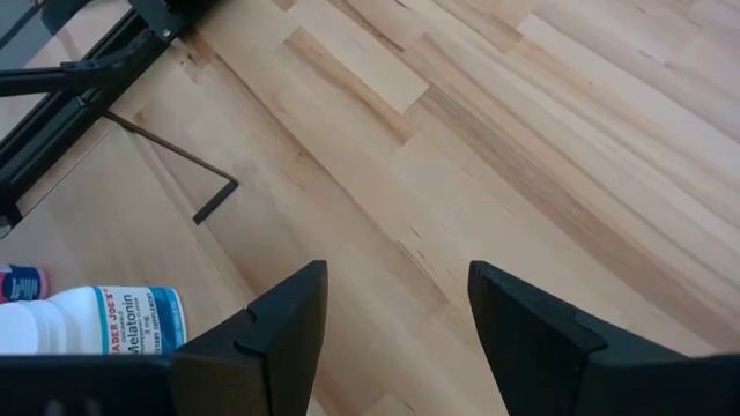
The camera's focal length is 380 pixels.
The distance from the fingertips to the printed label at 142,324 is sixteen centimetres.
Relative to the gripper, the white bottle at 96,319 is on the left.
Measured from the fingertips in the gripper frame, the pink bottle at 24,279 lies twenty-four centimetres left, eight centimetres down and twelve centimetres forward.
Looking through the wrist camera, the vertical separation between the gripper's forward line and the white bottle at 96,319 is five centimetres down.
